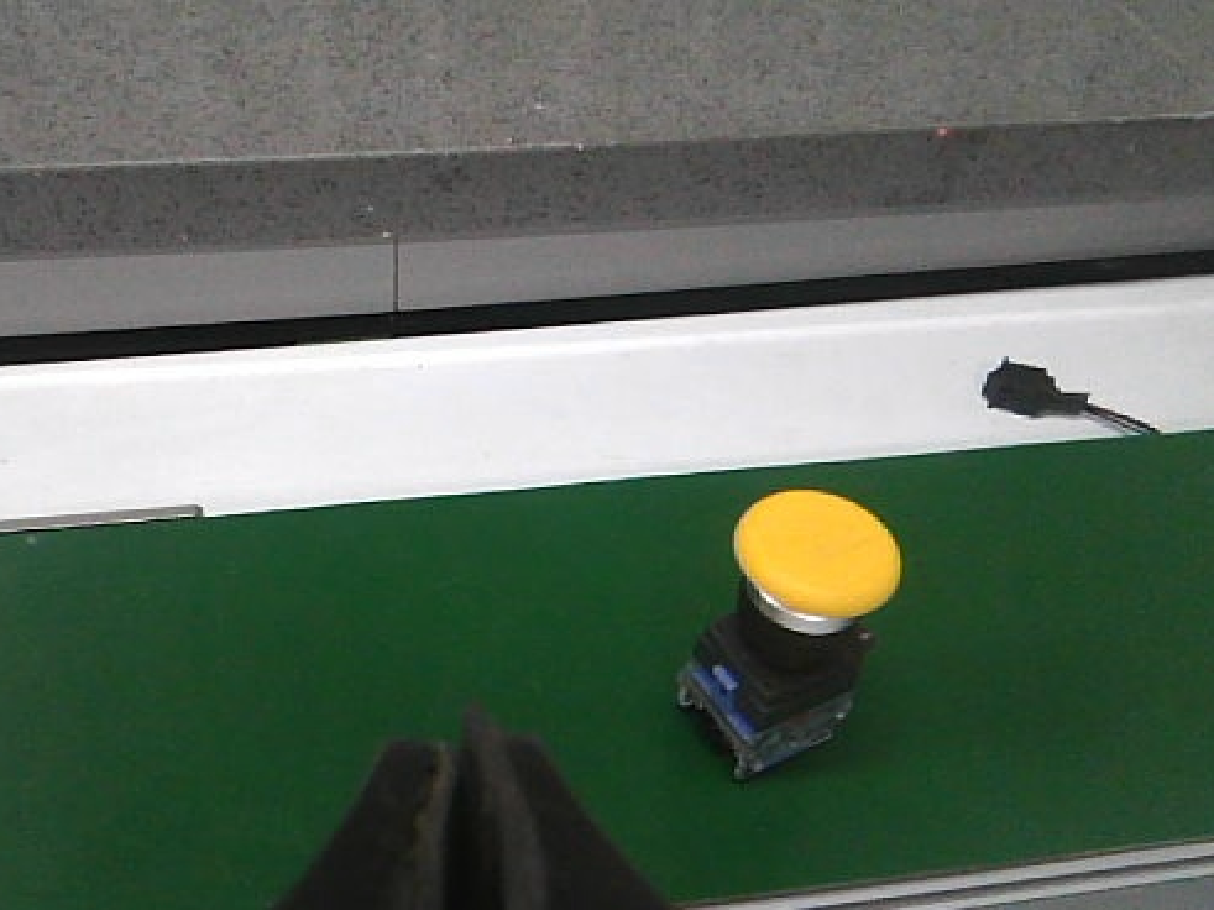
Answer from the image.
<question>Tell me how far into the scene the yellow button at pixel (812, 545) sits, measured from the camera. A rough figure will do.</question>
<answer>about 0.29 meters</answer>
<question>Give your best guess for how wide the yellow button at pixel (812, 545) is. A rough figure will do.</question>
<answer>about 0.04 meters</answer>
